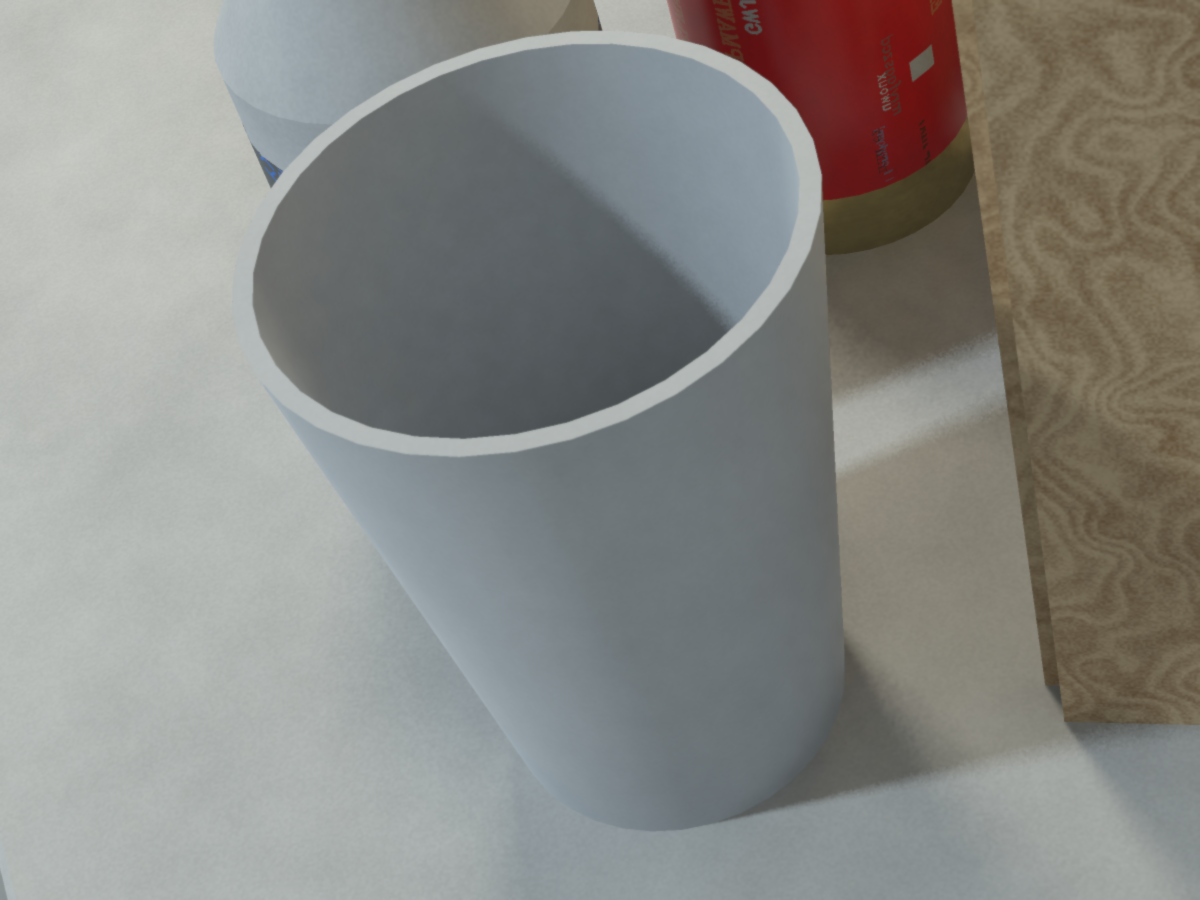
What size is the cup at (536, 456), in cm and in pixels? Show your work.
Physical span ~ 12.5 cm
Edge pixels: (517, 39), (553, 795)
Span in pixels = sqrt((553 - 517)**2 + (795 - 39)**2) = 757 px
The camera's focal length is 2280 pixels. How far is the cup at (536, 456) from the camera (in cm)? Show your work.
Depth = focal length * physical span / span in pixels = 2280 * 12.5 / 757 = 37.6 cm
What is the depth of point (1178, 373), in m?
0.306
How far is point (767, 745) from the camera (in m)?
0.364
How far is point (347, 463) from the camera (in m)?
0.303
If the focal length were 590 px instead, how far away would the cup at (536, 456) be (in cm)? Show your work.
Depth = focal length * physical span / span in pixels = 590 * 12.5 / 757 = 9.7 cm
